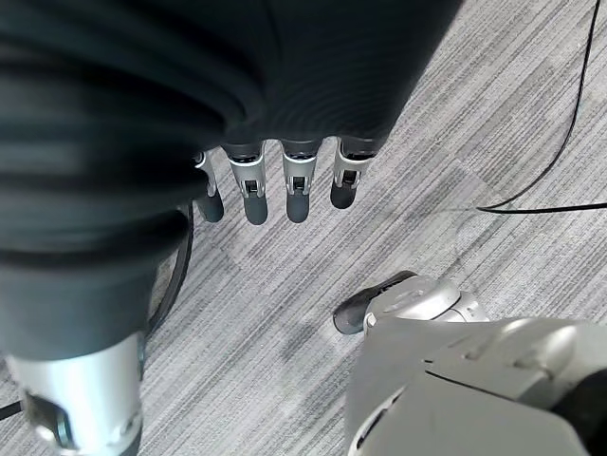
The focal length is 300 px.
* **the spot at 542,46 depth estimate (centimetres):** 61.6
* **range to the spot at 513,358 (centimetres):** 14.6
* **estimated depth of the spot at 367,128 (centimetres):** 9.8
